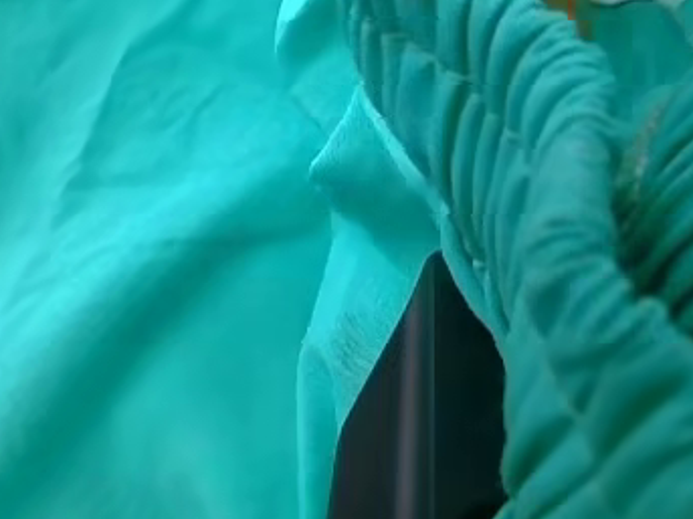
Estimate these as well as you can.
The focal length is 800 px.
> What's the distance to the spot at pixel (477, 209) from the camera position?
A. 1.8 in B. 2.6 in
B.
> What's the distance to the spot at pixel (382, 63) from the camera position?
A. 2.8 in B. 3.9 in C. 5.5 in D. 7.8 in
A.
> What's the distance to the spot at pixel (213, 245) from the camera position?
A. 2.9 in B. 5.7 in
B.
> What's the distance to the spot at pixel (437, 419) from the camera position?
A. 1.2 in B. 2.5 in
B.
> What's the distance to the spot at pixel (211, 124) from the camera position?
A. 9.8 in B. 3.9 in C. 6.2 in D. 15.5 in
C.
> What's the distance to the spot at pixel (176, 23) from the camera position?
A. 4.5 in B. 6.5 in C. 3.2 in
B.
